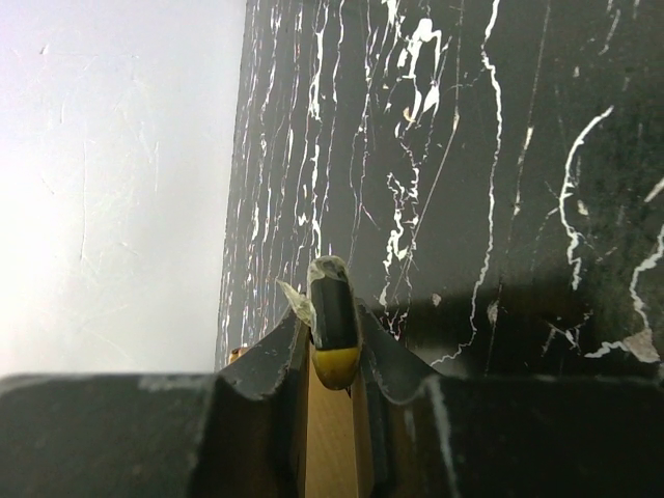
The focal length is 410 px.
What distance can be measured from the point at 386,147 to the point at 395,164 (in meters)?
0.013

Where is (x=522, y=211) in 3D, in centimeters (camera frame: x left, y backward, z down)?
(-5.0, -10.8, -1.1)

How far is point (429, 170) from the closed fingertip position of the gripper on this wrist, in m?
0.061

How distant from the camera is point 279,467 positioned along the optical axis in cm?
6.2

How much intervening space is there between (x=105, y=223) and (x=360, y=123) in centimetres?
58.3

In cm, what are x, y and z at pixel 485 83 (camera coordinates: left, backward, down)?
(-4.6, -12.5, -5.3)

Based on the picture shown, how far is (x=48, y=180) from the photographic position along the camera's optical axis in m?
0.612

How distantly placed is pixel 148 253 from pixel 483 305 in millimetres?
662

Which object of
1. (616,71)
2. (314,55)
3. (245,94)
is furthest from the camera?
(245,94)

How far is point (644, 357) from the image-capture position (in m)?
0.078

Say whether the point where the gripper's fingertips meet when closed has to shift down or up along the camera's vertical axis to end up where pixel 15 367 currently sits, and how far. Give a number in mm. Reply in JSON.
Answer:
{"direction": "down", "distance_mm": 159}

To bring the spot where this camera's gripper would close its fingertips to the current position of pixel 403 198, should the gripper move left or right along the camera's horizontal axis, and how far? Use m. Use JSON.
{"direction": "right", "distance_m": 0.029}

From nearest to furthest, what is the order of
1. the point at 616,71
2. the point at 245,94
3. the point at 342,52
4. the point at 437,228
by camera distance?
the point at 616,71 → the point at 437,228 → the point at 342,52 → the point at 245,94

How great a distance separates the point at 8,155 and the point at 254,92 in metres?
0.394

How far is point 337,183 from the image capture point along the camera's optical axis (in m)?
0.231

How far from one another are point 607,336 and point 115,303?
72.3cm

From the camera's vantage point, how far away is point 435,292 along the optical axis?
5.57 inches

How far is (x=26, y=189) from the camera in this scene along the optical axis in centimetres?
60.3

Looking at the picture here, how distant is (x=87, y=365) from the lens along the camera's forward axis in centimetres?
66.6

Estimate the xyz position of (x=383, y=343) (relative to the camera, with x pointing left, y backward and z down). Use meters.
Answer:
(-0.011, -0.097, 0.022)

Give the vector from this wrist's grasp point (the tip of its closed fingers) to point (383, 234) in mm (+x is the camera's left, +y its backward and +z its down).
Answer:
(-22, -29, -27)

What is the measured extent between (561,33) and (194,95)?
26.49 inches

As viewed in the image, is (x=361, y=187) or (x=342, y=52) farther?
(x=342, y=52)

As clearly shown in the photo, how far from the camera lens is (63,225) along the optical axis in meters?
0.627

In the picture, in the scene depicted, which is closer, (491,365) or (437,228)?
(491,365)

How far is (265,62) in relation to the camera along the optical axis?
0.451 meters
